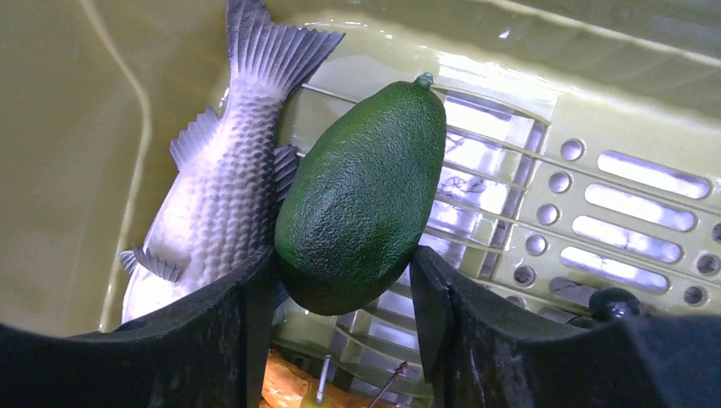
Any idea how far the spot at pixel <472, 115> is from the spot at pixel <530, 33>? (in mm) No need to be exact.
42 millimetres
Any idea how far the spot at pixel <639, 141> is from the spot at pixel <599, 156>? (in mm) No need to be exact.
18 millimetres
Any idea how far the spot at pixel <487, 31> is from the spot at pixel <332, 322>? (in mm) No need to be exact.
149 millimetres
